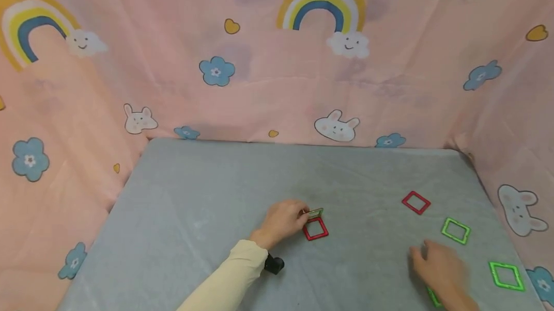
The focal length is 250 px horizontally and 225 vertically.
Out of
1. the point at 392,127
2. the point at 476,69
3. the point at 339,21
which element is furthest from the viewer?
the point at 392,127

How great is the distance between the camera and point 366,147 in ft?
2.561

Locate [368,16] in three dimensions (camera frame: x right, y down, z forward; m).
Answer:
(0.185, -0.314, 0.503)

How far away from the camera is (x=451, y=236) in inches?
23.99

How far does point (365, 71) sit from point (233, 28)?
32.7 cm

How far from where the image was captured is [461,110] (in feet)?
2.161

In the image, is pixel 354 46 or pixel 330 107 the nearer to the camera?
pixel 354 46

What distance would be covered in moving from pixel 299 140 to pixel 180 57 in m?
0.417

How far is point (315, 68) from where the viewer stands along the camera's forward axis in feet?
2.002

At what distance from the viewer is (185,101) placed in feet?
2.280

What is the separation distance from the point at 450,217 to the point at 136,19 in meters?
0.906

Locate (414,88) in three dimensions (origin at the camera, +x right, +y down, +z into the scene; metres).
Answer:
(0.343, -0.186, 0.622)

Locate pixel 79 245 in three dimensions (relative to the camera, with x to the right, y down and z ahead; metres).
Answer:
(-0.454, 0.228, 0.573)

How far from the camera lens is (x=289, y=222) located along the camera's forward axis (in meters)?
0.525

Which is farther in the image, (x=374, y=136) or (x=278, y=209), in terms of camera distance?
(x=374, y=136)

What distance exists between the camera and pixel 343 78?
0.624 m

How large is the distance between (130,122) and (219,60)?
1.214 ft

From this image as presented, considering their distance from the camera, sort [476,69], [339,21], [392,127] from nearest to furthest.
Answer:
[339,21] < [476,69] < [392,127]

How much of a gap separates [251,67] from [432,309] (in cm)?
70.6

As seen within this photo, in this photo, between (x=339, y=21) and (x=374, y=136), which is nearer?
(x=339, y=21)

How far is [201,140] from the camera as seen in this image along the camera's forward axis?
83.9 cm

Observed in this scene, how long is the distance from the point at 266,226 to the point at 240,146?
37.3cm

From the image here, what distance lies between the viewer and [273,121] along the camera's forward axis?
0.747 metres
